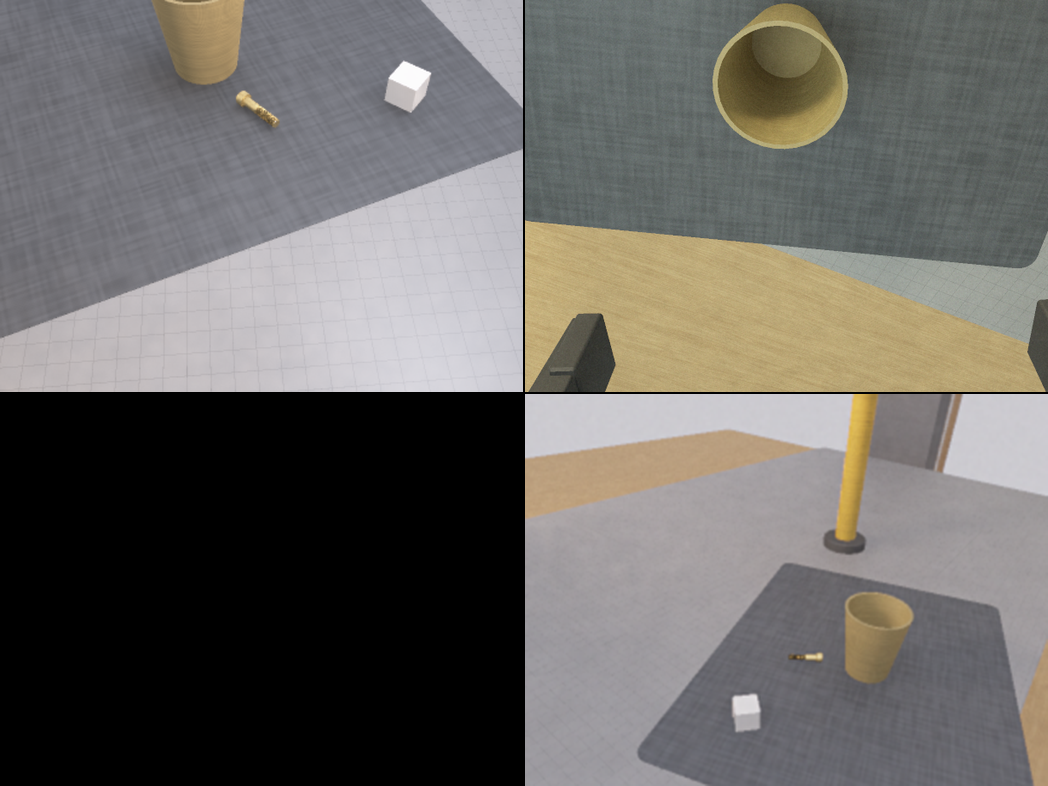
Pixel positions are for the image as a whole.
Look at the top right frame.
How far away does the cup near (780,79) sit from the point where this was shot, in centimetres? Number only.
43.7
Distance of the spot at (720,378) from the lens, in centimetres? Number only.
183.3
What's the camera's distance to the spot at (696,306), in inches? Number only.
66.0
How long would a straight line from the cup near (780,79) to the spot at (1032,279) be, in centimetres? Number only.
30.7
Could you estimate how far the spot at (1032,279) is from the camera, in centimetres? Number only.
53.7
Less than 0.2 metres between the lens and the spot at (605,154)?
no
